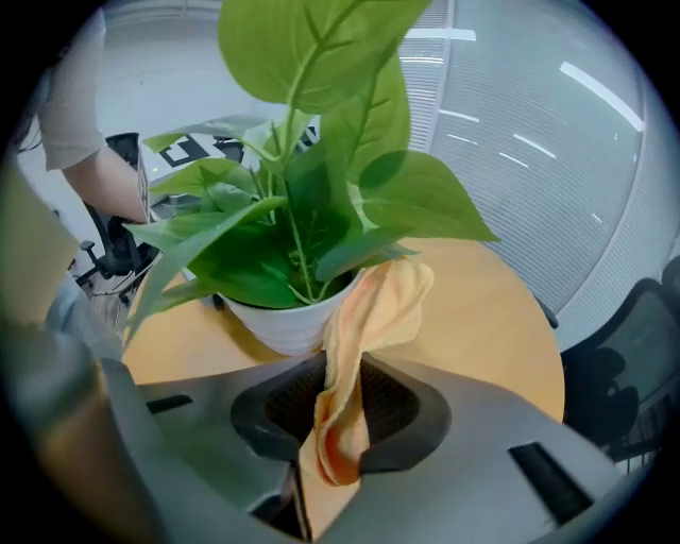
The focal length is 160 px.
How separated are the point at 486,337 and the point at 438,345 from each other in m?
0.107

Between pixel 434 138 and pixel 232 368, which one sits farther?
pixel 434 138

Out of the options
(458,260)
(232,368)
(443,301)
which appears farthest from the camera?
(458,260)

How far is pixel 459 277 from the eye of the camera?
1.044 feet

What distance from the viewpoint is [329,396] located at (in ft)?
0.308

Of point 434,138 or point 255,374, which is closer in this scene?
point 255,374

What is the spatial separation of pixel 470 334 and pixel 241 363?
12.16 inches

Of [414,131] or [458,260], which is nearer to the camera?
[458,260]

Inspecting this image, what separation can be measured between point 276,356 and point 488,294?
42.0cm

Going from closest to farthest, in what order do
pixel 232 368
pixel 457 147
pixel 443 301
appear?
pixel 232 368
pixel 443 301
pixel 457 147

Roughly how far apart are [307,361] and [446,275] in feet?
1.111

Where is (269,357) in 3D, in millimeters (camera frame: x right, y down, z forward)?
(-76, 90, 148)

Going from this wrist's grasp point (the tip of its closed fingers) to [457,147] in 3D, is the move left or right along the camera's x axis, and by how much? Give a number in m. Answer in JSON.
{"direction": "right", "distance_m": 0.580}

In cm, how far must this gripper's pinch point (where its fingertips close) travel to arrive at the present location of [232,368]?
11.7

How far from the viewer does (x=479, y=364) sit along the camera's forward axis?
0.162 meters

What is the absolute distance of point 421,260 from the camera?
13.56 inches

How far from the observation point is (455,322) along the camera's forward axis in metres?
0.217

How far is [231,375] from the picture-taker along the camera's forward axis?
0.060 metres

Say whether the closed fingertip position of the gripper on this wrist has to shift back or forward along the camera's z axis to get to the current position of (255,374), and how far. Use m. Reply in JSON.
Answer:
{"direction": "back", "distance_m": 0.041}

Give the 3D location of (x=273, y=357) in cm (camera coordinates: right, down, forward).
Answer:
(-7.2, 8.9, 14.9)

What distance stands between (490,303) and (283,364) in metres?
0.390

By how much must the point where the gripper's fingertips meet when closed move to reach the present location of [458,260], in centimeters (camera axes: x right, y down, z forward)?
(32.5, -8.3, 27.9)

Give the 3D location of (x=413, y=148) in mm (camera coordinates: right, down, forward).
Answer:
(387, -670, 703)

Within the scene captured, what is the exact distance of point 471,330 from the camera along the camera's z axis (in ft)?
0.679

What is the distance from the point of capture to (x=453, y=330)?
20.4 cm

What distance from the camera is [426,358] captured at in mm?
168

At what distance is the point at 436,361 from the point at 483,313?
6.72 inches
